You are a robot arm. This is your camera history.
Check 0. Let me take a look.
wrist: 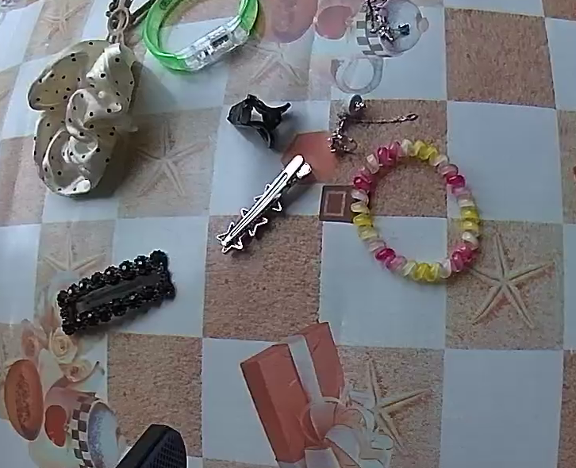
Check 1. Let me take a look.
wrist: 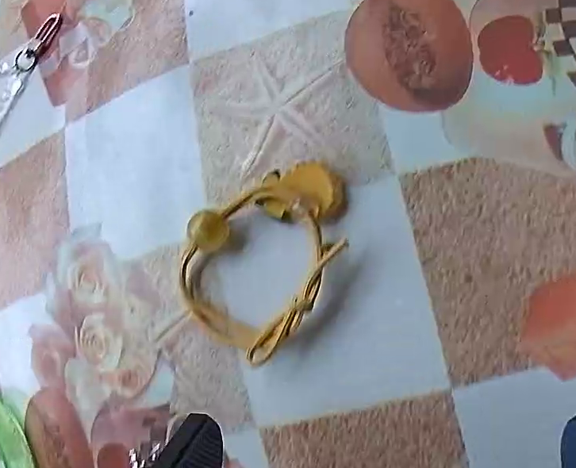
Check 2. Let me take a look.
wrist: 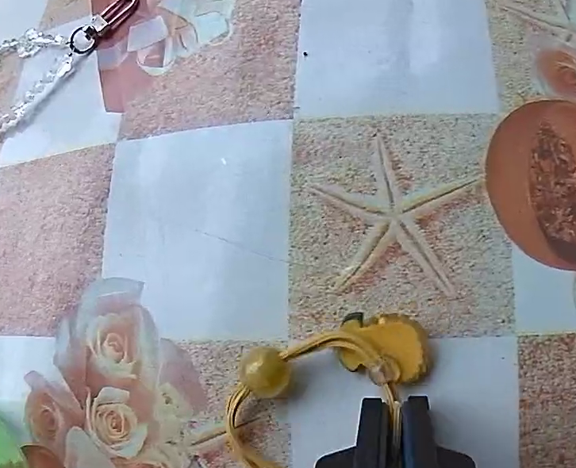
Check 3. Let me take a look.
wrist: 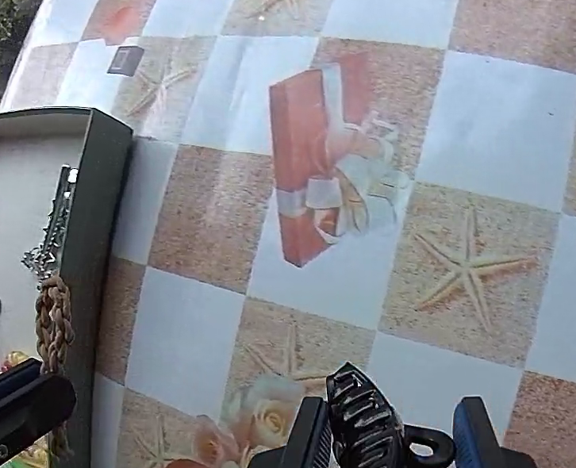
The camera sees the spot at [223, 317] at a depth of 0.24 metres.
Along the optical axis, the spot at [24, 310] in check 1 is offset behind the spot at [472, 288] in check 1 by 0.06 metres.
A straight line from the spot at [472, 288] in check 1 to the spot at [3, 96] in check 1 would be 0.24 metres long.
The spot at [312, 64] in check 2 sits 0.16 metres from the camera.
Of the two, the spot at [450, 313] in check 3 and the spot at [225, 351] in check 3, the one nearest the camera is the spot at [450, 313] in check 3.
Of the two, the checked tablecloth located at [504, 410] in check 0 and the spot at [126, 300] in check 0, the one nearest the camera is the checked tablecloth located at [504, 410] in check 0.
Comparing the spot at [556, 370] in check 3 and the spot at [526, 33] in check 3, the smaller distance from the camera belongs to the spot at [556, 370] in check 3.
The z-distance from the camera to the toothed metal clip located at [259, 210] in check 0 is 0.26 metres.
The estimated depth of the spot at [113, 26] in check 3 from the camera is 0.31 metres.
